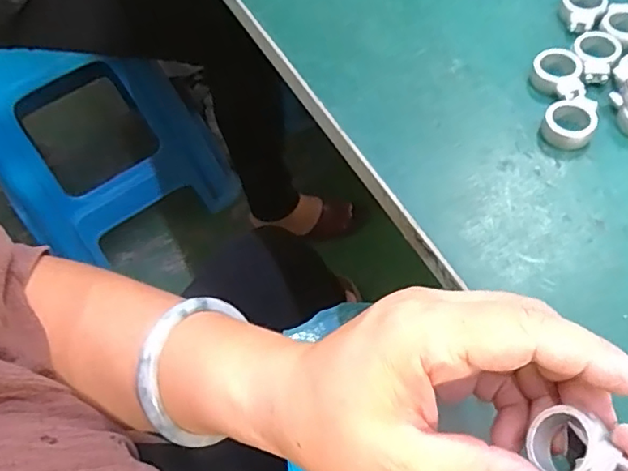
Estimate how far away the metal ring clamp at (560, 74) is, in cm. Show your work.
Endpoints: (529, 76), (583, 76)
Actual span ≈ 3.0 cm
Apparent span = 583 - 529 = 54 px
Focal length ≈ 560 px
Depth = focal length * actual span / apparent span = 560 * 3.0 / 54 = 31.1 cm
